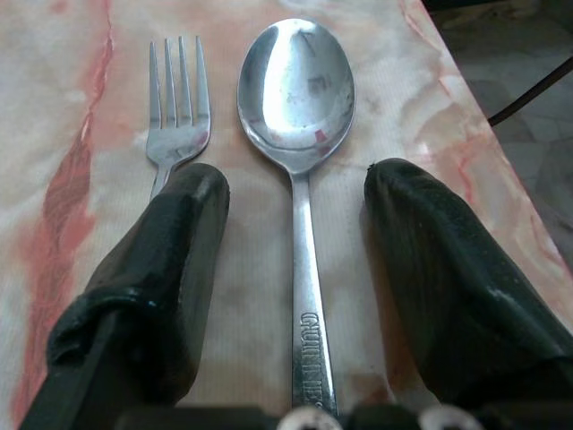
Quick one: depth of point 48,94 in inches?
approx. 6.1 inches
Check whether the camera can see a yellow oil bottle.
no
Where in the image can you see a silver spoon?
296,98
